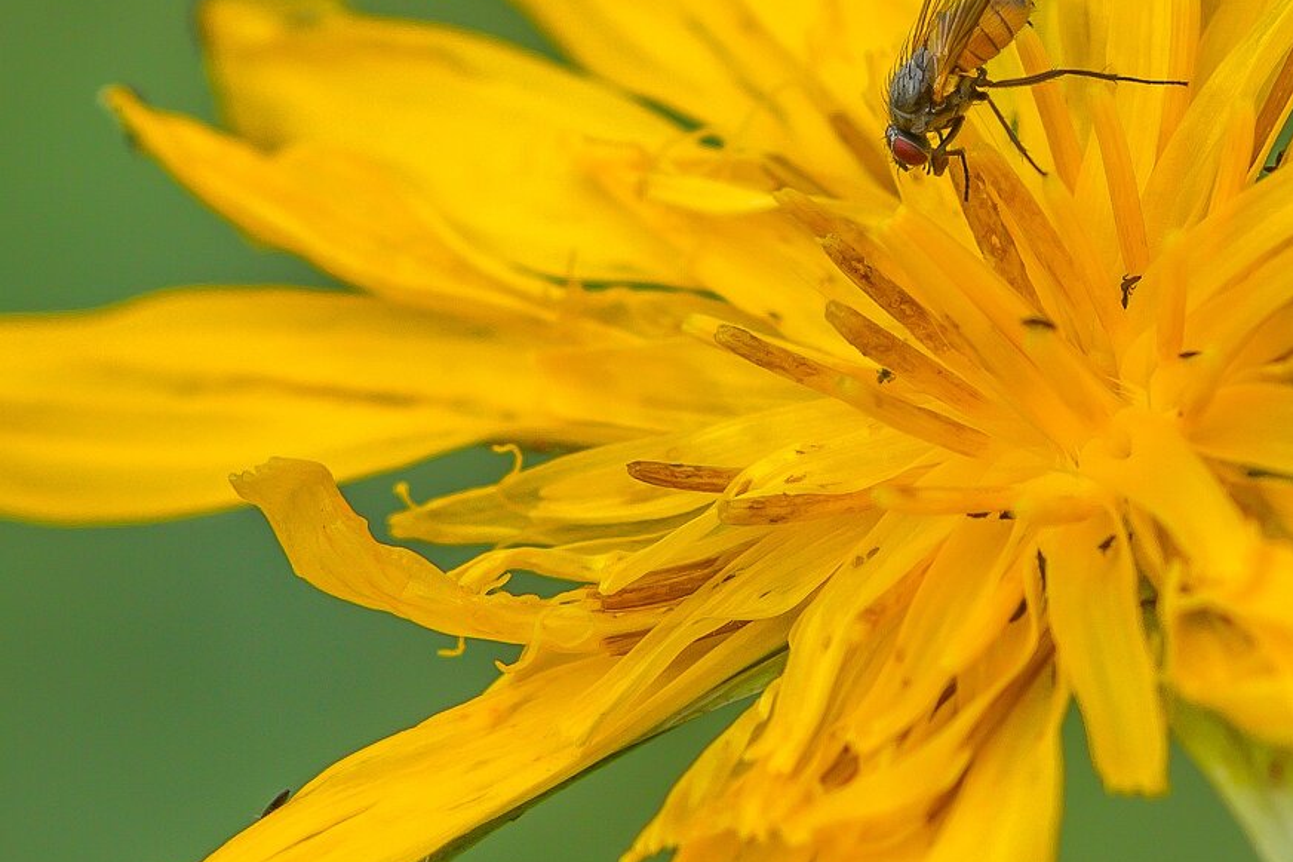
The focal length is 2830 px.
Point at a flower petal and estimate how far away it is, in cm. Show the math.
Position in the image: (441, 125)
Opposite edges: (202, 15), (676, 258)
Size in the image = √((676 - 202)² + (258 - 15)²) = 533 px
True size ≈ 1.5 cm
Depth = focal length · true size / size in the image = 2830 · 1.5 / 533 = 8.0 cm
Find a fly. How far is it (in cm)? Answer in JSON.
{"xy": [966, 46], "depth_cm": 7.0}
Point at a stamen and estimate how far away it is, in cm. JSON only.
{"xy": [900, 358], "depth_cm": 6.6}
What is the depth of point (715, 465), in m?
0.069
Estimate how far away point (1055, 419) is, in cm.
6.4
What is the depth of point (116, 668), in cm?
8.2
